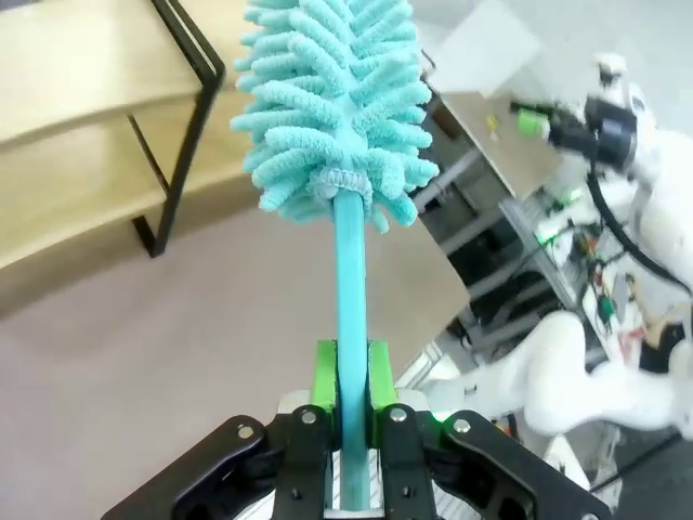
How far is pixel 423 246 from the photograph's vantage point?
945 millimetres

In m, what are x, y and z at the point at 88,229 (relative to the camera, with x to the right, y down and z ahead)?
(-0.302, -0.055, 0.372)

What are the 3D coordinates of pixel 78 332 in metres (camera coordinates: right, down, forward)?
(-0.390, 0.077, 0.454)

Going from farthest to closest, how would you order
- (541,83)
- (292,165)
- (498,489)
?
1. (541,83)
2. (292,165)
3. (498,489)

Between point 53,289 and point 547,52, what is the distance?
145.13 inches

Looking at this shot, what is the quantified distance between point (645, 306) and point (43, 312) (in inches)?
119.58

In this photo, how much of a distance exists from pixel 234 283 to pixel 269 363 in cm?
14.4

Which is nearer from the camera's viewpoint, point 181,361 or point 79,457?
point 79,457

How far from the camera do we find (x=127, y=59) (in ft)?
0.903

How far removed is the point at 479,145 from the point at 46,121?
170.4cm

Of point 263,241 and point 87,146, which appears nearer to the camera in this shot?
point 87,146

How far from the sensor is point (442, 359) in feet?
3.282

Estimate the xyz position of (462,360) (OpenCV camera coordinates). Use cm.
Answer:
(62.3, 47.4, 215.5)

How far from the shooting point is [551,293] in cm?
222.3

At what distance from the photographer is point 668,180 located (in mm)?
401

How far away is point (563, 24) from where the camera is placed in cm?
250.0

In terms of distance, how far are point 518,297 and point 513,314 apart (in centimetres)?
13.6

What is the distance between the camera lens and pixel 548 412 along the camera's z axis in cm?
61.7

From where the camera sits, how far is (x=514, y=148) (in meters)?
1.894

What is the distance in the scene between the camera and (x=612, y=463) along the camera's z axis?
252.1 cm

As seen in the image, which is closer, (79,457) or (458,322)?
(79,457)

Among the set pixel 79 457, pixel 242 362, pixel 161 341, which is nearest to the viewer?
pixel 79 457

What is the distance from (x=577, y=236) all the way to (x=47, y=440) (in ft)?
7.483
